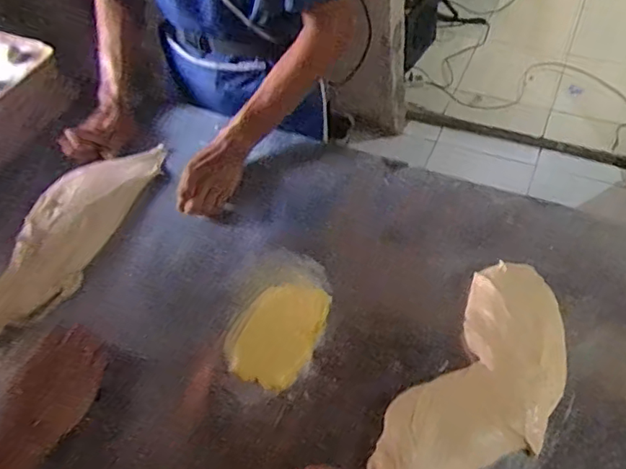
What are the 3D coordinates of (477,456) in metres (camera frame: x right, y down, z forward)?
(0.172, 0.231, 0.545)

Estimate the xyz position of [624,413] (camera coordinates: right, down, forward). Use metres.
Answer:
(0.354, 0.203, 0.580)

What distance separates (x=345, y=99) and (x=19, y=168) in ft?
4.28

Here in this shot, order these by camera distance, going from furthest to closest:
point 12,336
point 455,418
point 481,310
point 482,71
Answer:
point 482,71, point 12,336, point 481,310, point 455,418

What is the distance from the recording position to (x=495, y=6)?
2553mm

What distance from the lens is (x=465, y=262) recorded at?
28.90 inches

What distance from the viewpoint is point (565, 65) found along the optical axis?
2184 mm

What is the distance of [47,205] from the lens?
2.623 feet

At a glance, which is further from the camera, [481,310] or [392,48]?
[392,48]

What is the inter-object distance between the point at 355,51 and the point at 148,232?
0.54 m

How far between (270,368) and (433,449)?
0.708 ft

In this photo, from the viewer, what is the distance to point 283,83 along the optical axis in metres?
0.84

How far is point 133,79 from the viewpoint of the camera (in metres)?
1.01

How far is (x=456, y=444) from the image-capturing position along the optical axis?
21.71 inches

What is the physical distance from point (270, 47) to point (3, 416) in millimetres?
634

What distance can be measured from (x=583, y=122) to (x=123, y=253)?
1.83m

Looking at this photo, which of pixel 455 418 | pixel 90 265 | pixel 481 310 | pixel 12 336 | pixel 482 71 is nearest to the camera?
pixel 455 418

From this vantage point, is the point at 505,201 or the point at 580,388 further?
the point at 505,201

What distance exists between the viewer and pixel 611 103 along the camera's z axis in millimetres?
2025

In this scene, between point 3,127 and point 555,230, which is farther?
point 3,127

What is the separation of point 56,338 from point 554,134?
1.91 m

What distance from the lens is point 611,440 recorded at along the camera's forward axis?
566 millimetres

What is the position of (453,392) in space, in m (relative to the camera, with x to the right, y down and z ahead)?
(0.157, 0.176, 0.585)
